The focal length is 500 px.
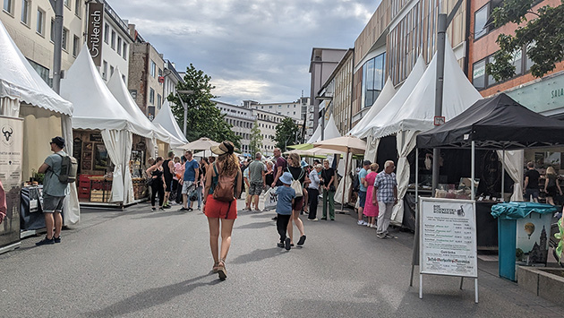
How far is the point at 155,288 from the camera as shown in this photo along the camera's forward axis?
5953 millimetres

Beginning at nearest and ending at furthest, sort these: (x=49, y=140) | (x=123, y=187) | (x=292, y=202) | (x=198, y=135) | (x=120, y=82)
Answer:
(x=292, y=202) → (x=49, y=140) → (x=123, y=187) → (x=120, y=82) → (x=198, y=135)

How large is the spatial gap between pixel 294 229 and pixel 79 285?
6738mm

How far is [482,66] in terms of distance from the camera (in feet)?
70.2

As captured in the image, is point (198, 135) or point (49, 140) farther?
point (198, 135)

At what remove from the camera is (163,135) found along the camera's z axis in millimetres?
20250

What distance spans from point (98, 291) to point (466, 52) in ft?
68.9

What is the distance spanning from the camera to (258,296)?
572 cm

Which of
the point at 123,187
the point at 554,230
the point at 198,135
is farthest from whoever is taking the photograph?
the point at 198,135

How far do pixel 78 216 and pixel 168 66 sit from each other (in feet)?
192

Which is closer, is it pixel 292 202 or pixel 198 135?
pixel 292 202

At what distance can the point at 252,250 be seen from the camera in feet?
29.6

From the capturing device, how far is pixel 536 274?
6.47 meters

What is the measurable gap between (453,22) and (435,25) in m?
1.69

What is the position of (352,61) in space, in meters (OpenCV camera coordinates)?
(7.28, -10.10, 52.06)

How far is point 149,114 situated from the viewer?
49.3 m

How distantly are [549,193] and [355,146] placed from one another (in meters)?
6.21

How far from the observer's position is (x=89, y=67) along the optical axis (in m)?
16.4

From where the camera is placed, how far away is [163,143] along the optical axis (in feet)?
78.5

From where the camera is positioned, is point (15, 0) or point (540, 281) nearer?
point (540, 281)

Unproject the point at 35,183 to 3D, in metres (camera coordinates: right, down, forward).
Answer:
(-4.84, 0.47, 9.88)

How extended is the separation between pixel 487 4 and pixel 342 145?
9.84 m

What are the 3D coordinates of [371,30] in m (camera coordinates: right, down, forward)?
(7.59, -10.98, 42.84)
